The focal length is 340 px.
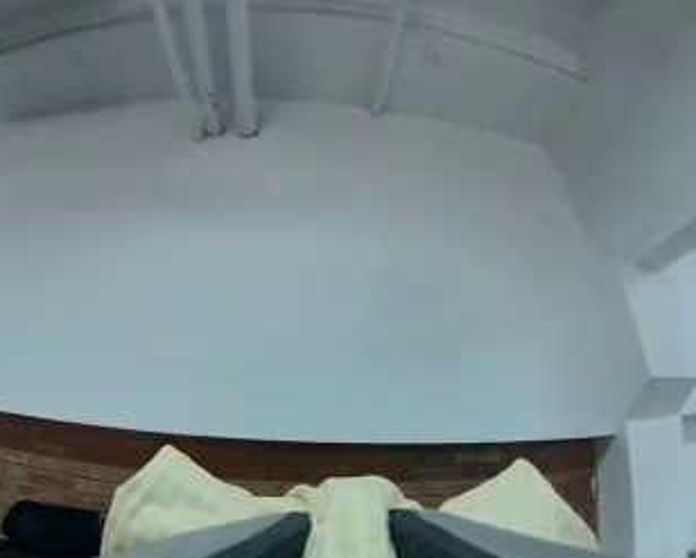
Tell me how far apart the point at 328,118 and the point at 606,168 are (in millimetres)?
1447

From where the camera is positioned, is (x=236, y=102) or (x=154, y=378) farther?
(x=236, y=102)

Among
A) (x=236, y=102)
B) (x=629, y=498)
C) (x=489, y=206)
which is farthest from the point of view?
(x=489, y=206)

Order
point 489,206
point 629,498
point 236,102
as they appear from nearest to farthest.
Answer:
point 629,498 < point 236,102 < point 489,206

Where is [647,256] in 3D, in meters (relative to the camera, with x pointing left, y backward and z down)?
(-1.326, -1.253, -0.162)

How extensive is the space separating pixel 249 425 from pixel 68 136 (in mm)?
1852

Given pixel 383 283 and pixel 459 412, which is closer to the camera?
pixel 459 412

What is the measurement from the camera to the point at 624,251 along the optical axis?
136.8 centimetres

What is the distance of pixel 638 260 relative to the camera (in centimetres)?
129.1

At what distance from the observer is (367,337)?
3.949 feet

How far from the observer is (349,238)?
1.407 m

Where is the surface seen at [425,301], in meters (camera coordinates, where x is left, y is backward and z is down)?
(-0.303, -1.310, 0.083)

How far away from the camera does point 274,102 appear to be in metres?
1.803

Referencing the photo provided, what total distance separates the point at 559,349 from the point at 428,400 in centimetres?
66.3

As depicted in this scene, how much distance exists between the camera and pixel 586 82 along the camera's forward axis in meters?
1.604

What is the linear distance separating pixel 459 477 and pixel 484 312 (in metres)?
0.663

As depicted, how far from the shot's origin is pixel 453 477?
109.5cm

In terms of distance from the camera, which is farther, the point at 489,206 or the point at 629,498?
the point at 489,206

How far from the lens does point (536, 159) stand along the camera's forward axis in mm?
1915

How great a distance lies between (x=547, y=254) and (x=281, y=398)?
1.392 meters

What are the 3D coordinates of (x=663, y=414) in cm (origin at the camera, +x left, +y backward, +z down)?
(-141.8, -110.7, 53.3)

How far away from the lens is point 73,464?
94.3cm

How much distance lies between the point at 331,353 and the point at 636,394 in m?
1.239
